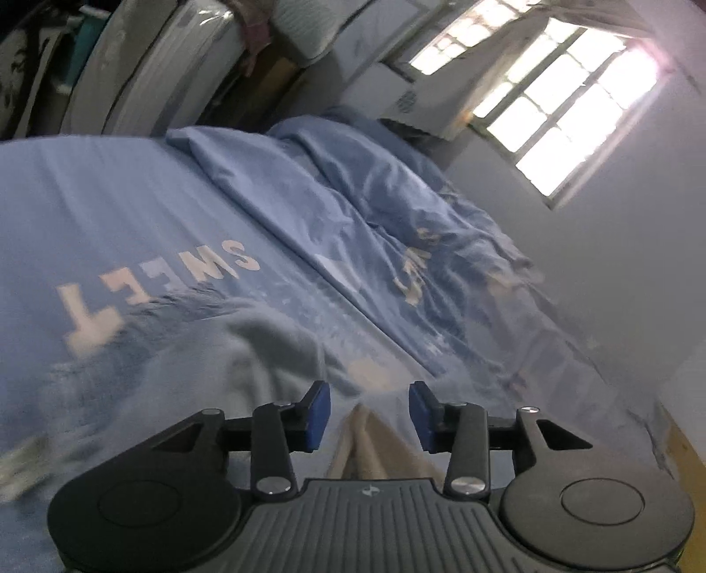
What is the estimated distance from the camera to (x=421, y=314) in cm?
66.5

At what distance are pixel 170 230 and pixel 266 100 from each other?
3.044 feet

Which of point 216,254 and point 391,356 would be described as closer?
point 216,254

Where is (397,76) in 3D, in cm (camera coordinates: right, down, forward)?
(11.0, -92.4, 106.6)

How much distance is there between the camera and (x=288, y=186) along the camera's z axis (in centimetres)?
61.7

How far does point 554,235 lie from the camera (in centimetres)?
114.7

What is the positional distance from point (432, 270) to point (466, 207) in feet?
1.403

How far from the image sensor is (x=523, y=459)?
71 mm

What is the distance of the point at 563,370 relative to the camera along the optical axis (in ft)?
2.697

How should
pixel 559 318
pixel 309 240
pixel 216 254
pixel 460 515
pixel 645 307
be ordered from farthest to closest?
pixel 645 307
pixel 559 318
pixel 309 240
pixel 216 254
pixel 460 515

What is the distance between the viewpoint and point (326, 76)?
3.604 feet

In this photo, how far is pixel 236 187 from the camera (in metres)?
0.488

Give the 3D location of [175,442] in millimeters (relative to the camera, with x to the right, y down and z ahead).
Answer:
(-52, 36, 71)

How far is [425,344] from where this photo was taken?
1.943ft

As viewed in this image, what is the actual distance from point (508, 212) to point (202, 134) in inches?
42.79

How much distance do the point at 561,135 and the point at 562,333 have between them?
2.862ft

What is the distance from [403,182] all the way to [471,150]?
1.604ft

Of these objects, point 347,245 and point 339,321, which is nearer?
point 339,321

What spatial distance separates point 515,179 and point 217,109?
44.35 inches

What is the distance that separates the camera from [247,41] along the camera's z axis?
645 mm

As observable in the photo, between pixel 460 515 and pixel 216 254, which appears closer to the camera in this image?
pixel 460 515

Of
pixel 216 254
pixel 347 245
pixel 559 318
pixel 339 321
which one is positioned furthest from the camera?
pixel 559 318

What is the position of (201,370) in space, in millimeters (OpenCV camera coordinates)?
(-83, 31, 144)
